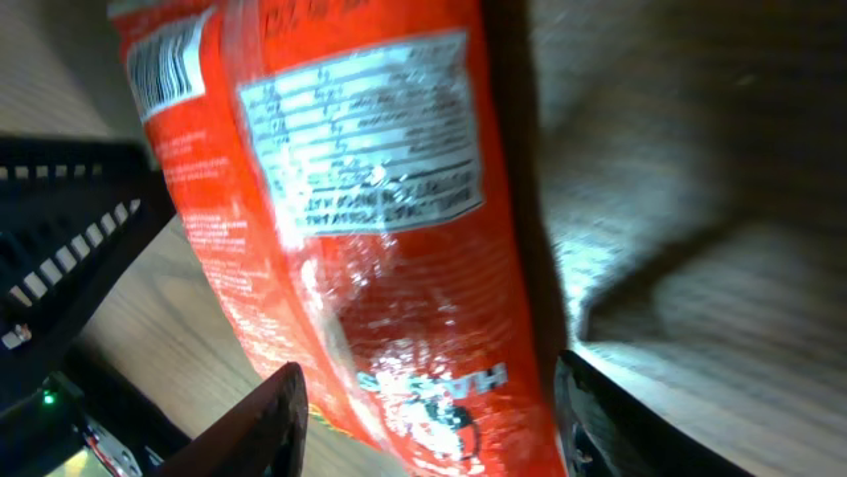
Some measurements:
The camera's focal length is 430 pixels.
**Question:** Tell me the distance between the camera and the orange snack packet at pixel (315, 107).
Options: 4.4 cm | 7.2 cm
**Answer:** 7.2 cm

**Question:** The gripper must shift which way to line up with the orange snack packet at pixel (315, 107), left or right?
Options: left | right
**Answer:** left

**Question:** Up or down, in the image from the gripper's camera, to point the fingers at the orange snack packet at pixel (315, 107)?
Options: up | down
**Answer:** up

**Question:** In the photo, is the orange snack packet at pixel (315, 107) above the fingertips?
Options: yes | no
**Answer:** yes

